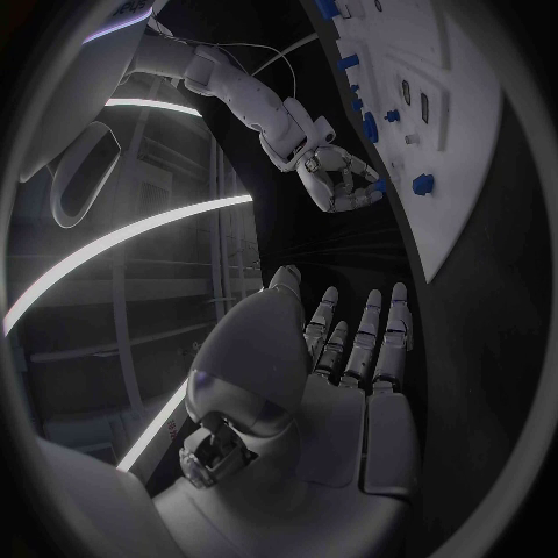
closest to cam between the surface at (177, 122) and the surface at (173, 215)? the surface at (173, 215)
From where the camera stands, is the surface at (279, 233) or the surface at (156, 271) closer? the surface at (279, 233)
Measure the surface at (279, 233) to the surface at (156, 271), straight line. (in m) around 1.80m
